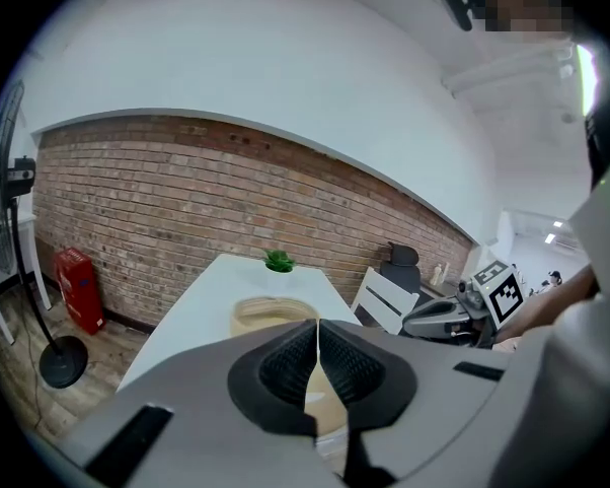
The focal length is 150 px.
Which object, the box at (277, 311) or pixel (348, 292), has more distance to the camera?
pixel (348, 292)
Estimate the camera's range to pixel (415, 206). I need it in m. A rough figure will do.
1.11 m
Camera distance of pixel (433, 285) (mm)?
1187 mm
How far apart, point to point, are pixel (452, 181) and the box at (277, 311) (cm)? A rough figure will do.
174 cm
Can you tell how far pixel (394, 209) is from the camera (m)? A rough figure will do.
1.06 m
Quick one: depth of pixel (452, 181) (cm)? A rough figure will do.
100 cm
